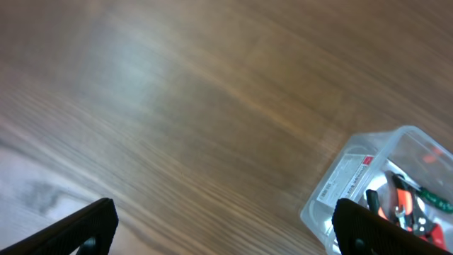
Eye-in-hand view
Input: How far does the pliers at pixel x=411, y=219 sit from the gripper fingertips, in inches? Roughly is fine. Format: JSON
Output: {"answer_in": 16}
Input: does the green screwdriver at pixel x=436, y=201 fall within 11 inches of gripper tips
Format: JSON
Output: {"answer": false}
